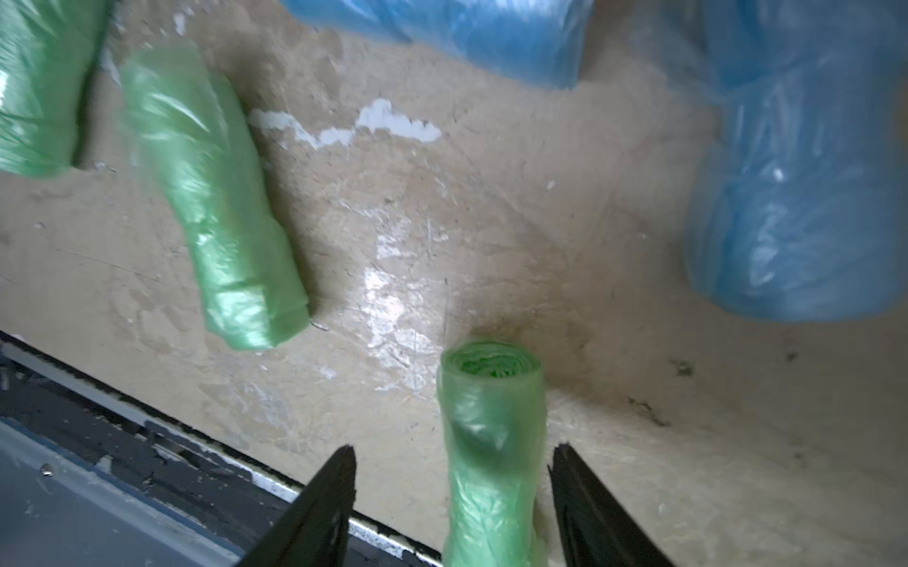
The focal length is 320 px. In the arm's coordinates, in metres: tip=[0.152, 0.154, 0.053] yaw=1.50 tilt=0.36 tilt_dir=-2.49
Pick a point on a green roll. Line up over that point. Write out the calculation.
Green roll: pixel (490, 417)
Spot straight below the gripper: (464, 433)
Gap right in the image ~ 0.009 m
Gap up in the image ~ 0.007 m
Image right, in the arm's axes = (cos(yaw), sin(yaw)) = (cos(1.50), sin(1.50)) = (0.071, 0.997)
Image up, in the arm's axes = (-sin(yaw), cos(yaw)) = (-0.997, 0.071)
Move = gap right * image right + gap up * image up = 0.009 * (0.071, 0.997) + 0.007 * (-0.997, 0.071) = (-0.006, 0.009) m
Goal = tip + move = (0.152, 0.154) + (-0.006, 0.009) = (0.146, 0.163) m
Length of the move = sqrt((-0.006)**2 + 0.009**2) = 0.011 m
Already lined up (within 0.02 m)? 0.011 < 0.02, so yes
